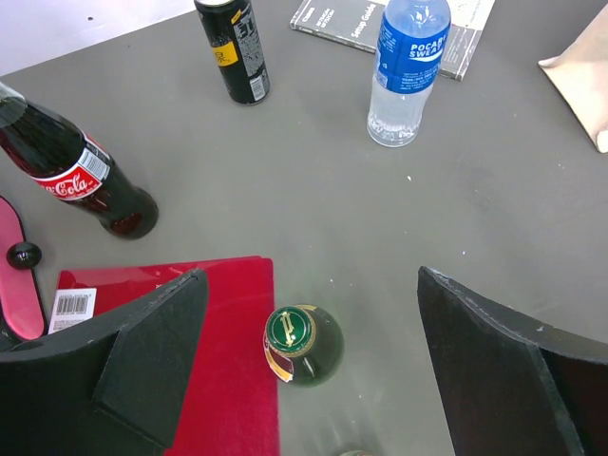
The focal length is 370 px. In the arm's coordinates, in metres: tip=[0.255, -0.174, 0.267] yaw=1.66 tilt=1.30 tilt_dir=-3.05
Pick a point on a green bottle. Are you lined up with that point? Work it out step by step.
Green bottle: pixel (302, 336)
Going straight down, the gripper lands at: (318, 325)
Error right in the picture ~ -0.008 m
Error up in the picture ~ -0.014 m
Picture right, in the arm's axes = (cos(yaw), sin(yaw)) = (cos(1.66), sin(1.66)) = (-0.089, 0.996)
Picture up, in the arm's axes = (-sin(yaw), cos(yaw)) = (-0.996, -0.089)
Move = error right * picture right + error up * picture up = -0.008 * (-0.089, 0.996) + (-0.014) * (-0.996, -0.089) = (0.015, -0.007) m
Target = tip + move = (0.255, -0.174) + (0.015, -0.007) = (0.270, -0.181) m
Distance to move = sqrt(0.015**2 + (-0.007)**2) = 0.017 m
Lined up (within 0.02 m)? 0.017 < 0.02, so yes
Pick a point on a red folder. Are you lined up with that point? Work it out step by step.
Red folder: pixel (229, 418)
Going straight down, the gripper lands at: (318, 325)
Error right in the picture ~ -0.091 m
Error up in the picture ~ -0.063 m
Picture right, in the arm's axes = (cos(yaw), sin(yaw)) = (cos(1.66), sin(1.66)) = (-0.089, 0.996)
Picture up, in the arm's axes = (-sin(yaw), cos(yaw)) = (-0.996, -0.089)
Move = error right * picture right + error up * picture up = -0.091 * (-0.089, 0.996) + (-0.063) * (-0.996, -0.089) = (0.071, -0.085) m
Target = tip + move = (0.255, -0.174) + (0.071, -0.085) = (0.326, -0.259) m
Distance to move = sqrt(0.071**2 + (-0.085)**2) = 0.111 m
Lined up (within 0.02 m)? 0.111 >= 0.02, so no
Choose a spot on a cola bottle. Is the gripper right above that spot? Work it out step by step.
Cola bottle: pixel (45, 144)
Going straight down, the gripper lands at: (318, 325)
Error right in the picture ~ -0.206 m
Error up in the picture ~ 0.130 m
Picture right, in the arm's axes = (cos(yaw), sin(yaw)) = (cos(1.66), sin(1.66)) = (-0.089, 0.996)
Picture up, in the arm's axes = (-sin(yaw), cos(yaw)) = (-0.996, -0.089)
Move = error right * picture right + error up * picture up = -0.206 * (-0.089, 0.996) + 0.130 * (-0.996, -0.089) = (-0.111, -0.217) m
Target = tip + move = (0.255, -0.174) + (-0.111, -0.217) = (0.144, -0.391) m
Distance to move = sqrt((-0.111)**2 + (-0.217)**2) = 0.244 m
Lined up (within 0.02 m)? 0.244 >= 0.02, so no
